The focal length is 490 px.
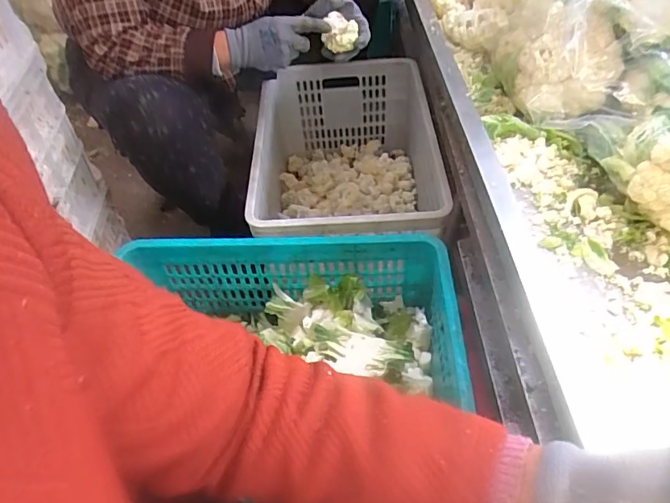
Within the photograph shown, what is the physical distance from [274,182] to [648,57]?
74.6 centimetres

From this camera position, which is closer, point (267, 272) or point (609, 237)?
point (609, 237)

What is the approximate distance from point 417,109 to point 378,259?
0.507 meters

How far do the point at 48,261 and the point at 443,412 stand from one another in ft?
0.725

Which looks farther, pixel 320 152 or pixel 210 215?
pixel 320 152

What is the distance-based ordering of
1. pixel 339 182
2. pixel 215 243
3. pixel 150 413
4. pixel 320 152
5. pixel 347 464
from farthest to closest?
pixel 320 152, pixel 339 182, pixel 215 243, pixel 347 464, pixel 150 413

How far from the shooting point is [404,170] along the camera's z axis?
110.2 cm

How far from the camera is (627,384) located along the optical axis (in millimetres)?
470

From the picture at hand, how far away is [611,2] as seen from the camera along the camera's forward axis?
59.4 cm

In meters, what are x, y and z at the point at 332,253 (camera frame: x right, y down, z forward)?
(-0.003, 0.003, 0.772)

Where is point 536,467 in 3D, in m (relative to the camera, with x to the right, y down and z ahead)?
(0.103, 0.110, 0.248)

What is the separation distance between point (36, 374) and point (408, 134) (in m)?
1.132

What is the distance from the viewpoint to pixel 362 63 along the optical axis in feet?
3.601

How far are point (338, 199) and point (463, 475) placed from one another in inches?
32.51

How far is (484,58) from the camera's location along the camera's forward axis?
31.78 inches

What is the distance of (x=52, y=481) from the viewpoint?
15.8 cm

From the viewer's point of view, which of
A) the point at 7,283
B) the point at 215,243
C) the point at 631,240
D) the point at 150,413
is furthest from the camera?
the point at 215,243

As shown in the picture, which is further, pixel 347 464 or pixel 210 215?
pixel 210 215

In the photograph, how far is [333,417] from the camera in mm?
290

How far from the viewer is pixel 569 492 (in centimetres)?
23.2

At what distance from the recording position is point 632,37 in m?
0.598

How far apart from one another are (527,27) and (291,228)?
464mm

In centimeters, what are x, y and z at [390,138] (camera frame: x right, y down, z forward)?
(13.9, -28.6, 123.2)
